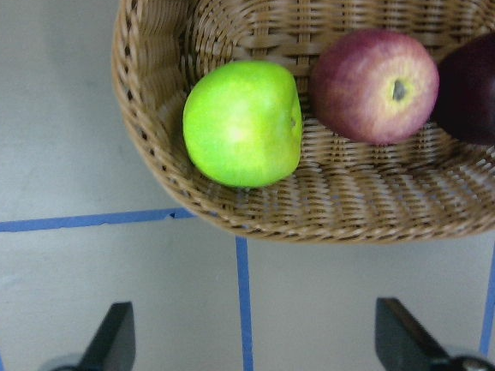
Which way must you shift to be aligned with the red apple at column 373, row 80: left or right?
right
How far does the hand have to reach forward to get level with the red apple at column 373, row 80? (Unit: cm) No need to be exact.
approx. 9 centimeters
